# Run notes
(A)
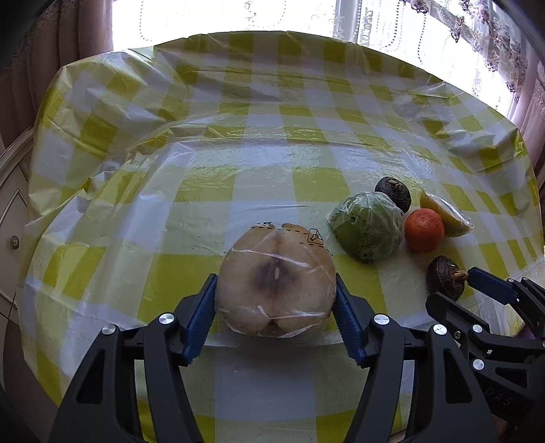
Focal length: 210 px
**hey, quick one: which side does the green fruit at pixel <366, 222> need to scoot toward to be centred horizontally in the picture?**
left

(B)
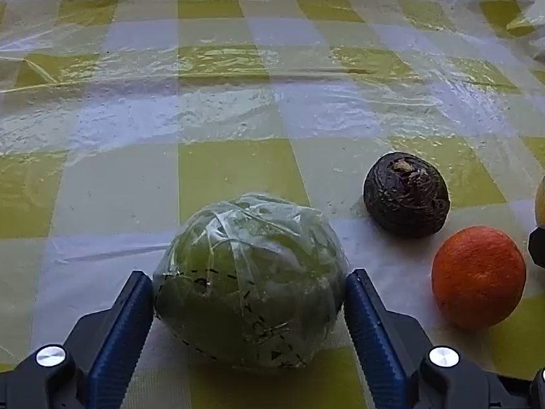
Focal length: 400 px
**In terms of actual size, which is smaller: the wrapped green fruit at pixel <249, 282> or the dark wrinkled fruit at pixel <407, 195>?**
the dark wrinkled fruit

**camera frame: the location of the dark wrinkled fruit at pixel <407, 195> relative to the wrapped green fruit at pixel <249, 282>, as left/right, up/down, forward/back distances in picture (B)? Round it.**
6 cm right, then 2 cm up, then 5 cm forward

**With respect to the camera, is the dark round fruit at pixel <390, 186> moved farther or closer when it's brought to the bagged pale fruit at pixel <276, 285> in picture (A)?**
closer

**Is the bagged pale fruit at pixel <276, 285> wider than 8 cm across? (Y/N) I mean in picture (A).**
N

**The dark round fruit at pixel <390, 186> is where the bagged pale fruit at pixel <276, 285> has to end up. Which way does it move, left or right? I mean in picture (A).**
right

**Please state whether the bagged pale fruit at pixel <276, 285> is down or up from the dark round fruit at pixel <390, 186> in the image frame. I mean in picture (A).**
down

